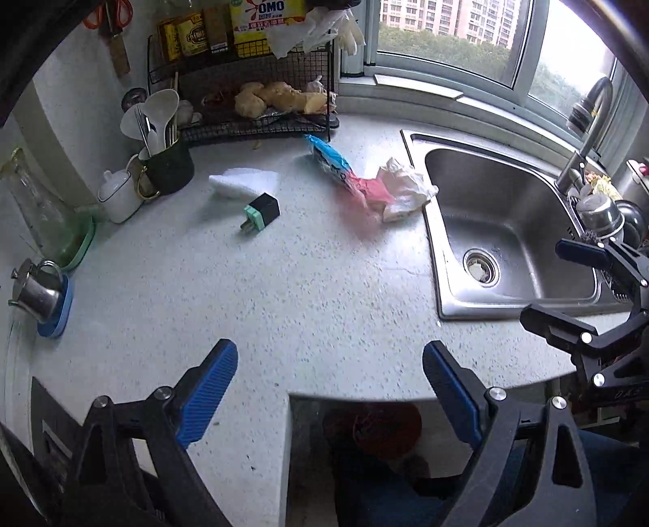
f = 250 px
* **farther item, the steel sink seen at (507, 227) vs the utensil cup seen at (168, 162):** the steel sink
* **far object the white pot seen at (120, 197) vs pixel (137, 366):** the white pot seen at (120, 197)
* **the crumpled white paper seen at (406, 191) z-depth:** 290 millimetres
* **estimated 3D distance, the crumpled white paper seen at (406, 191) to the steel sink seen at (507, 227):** 479 millimetres
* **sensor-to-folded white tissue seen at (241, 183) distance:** 319 millimetres
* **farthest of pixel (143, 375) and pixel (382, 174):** pixel (382, 174)
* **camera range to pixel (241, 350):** 234 millimetres
